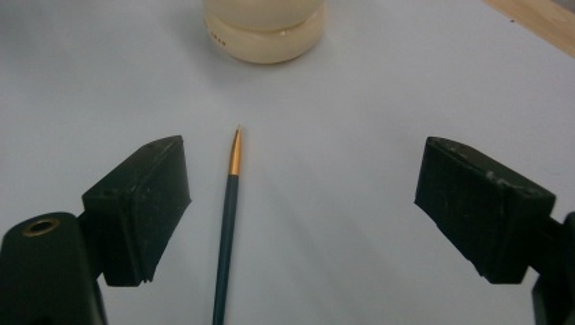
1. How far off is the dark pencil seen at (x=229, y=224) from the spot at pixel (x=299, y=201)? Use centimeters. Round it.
I get 5 cm.
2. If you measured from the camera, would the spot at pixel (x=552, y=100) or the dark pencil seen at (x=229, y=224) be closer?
the dark pencil seen at (x=229, y=224)
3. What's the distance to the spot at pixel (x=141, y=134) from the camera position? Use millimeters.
Estimated at 213 mm.
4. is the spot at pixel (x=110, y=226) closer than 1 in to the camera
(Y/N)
N.
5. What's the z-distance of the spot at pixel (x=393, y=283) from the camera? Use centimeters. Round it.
Looks like 17 cm.
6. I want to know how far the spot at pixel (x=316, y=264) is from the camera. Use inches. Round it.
Close to 7 in.
